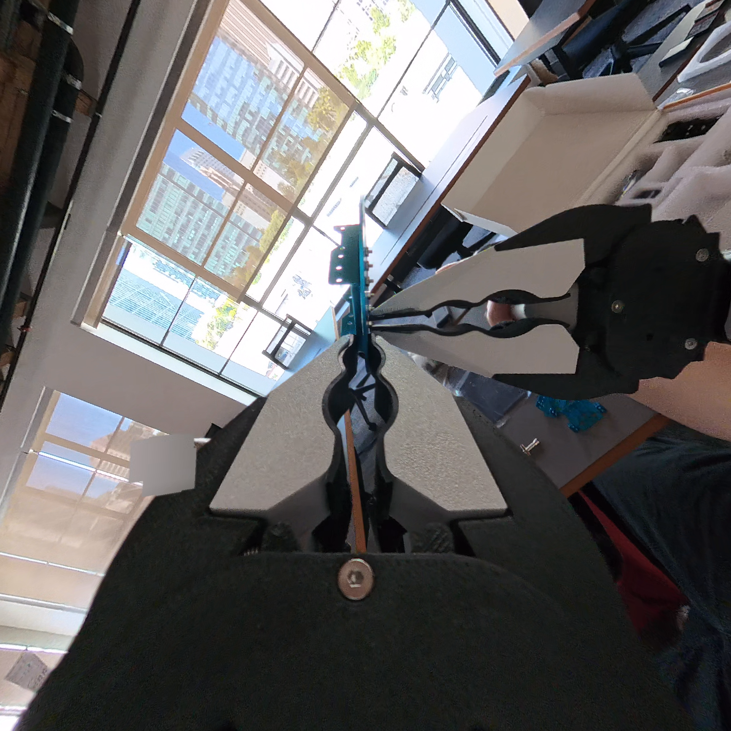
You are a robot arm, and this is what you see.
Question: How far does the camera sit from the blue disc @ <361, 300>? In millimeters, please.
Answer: about 120 mm

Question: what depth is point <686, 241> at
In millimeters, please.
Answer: about 138 mm

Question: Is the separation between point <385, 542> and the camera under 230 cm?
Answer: yes

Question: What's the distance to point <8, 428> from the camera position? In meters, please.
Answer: about 3.899 m

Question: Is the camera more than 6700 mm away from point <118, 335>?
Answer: no

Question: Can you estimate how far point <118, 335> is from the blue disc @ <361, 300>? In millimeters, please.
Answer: about 4771 mm

